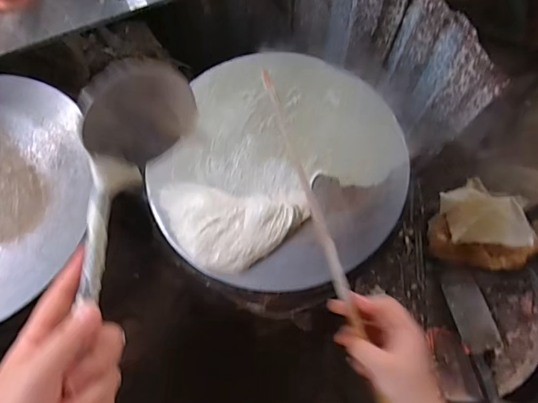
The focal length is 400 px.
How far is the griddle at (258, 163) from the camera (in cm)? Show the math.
Edge pixels: (145, 172), (408, 172)
Actual size ≈ 37.3 cm
Size in the image = 408 - 145 = 263 px
Depth = focal length * actual size / size in the image = 400 * 37.3 / 263 = 56.7 cm
